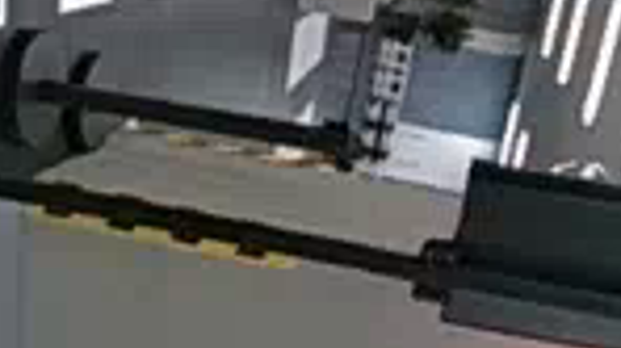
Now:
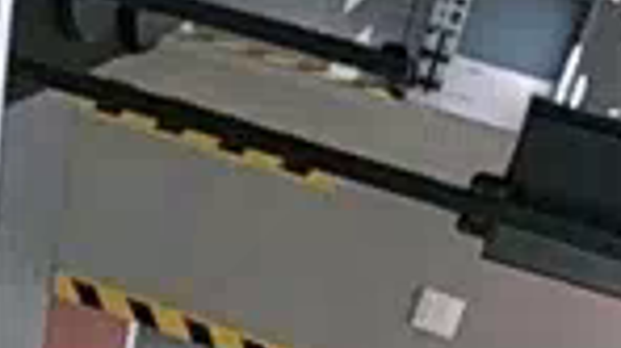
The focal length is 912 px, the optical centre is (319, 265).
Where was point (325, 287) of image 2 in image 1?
out of view
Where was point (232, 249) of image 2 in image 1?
[196, 338]
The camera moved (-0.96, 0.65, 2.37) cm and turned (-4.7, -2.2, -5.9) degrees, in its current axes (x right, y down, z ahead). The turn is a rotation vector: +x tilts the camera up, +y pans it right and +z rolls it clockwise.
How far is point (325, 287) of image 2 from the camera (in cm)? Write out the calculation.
Match in image 1: out of view, so can't triangulate
Depth by eye ≈ 264.4 cm
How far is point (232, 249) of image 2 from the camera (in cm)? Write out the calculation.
Match in image 1: (196, 338)
Lens distortion: small
Without the rotation = (196, 338) rotated by (4.7, 2.2, 5.9) degrees = (229, 252)
Disparity in x = 229 − 232 = -3 px, too small to triangulate
Depth by eye ≈ 266.3 cm
